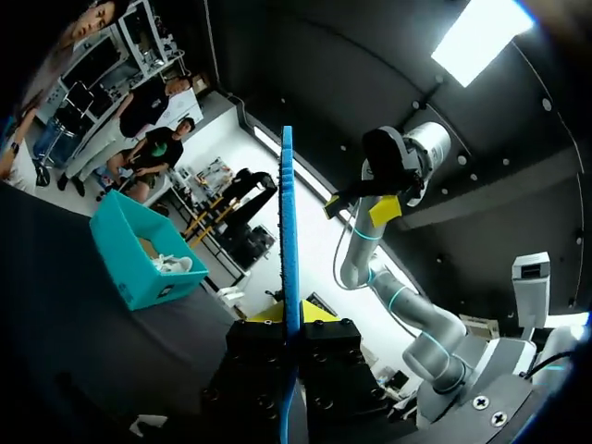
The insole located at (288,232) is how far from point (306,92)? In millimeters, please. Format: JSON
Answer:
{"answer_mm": 3343}
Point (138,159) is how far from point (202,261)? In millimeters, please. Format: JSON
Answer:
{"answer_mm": 1992}
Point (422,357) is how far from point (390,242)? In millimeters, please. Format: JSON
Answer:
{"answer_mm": 3114}
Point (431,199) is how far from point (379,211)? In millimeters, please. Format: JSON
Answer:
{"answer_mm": 2621}
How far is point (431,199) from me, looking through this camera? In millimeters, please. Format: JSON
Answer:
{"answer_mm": 2139}
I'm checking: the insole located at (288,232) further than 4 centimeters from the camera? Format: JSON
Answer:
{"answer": true}
